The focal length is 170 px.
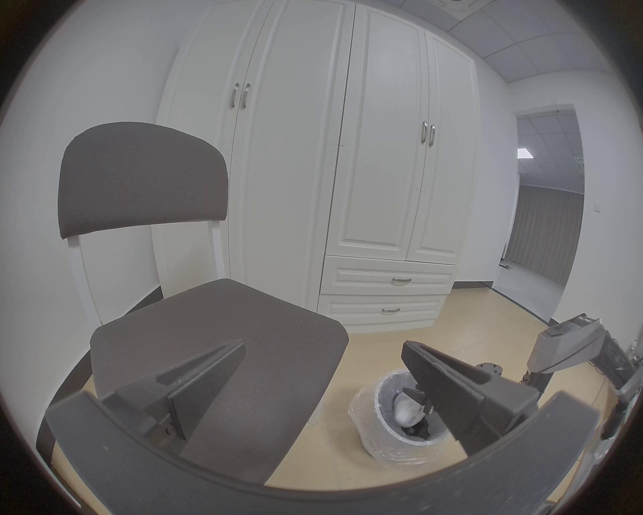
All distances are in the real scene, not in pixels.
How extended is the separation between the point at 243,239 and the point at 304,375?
587mm

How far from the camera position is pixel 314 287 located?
2.524 feet

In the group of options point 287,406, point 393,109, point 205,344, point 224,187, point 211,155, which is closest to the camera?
point 287,406

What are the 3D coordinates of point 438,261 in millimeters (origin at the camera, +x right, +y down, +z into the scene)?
(626, 20, 817)

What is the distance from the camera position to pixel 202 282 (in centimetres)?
68.7

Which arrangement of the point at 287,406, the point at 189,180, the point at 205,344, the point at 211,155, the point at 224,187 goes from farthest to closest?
the point at 224,187 > the point at 211,155 > the point at 189,180 > the point at 205,344 > the point at 287,406

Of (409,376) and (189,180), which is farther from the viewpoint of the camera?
(409,376)

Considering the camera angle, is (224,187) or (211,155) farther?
(224,187)

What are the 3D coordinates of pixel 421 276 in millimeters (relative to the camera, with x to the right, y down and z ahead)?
(523, 98, 822)

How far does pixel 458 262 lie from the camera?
837 millimetres

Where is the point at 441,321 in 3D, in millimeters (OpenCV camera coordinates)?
(875, 460, 1065)

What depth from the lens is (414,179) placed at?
2.185 ft

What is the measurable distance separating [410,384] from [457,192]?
881 mm

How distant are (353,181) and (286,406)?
695 mm

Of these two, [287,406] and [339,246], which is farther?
[339,246]

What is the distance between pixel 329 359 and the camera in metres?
0.237

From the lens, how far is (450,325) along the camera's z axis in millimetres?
1009

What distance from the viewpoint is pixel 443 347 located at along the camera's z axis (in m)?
0.811

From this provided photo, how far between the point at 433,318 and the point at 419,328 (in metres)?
0.113

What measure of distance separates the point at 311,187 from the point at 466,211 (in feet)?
2.713

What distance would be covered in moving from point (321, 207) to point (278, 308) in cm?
44.5

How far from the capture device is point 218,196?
0.385m

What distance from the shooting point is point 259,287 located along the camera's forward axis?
0.736 m
